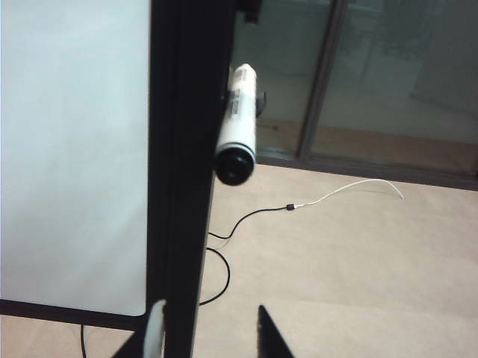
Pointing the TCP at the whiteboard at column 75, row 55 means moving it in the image up.
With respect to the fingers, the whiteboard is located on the left.
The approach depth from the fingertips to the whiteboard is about 11 cm.
